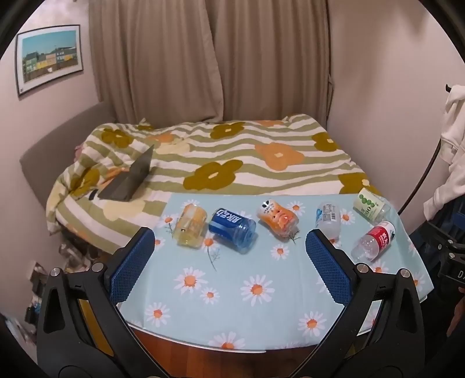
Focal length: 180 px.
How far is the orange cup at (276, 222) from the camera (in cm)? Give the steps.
True span ≈ 5.7 cm
Endpoints: (271, 230), (286, 208)
Span in the image = √((286 − 271)² + (230 − 208)²) = 27 px
Distance from the camera = focal length × true span / span in the image = 180 × 5.7 / 27 = 38.0 cm
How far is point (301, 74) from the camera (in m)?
1.350
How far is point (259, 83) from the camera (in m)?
1.387
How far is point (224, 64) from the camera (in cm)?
125.4
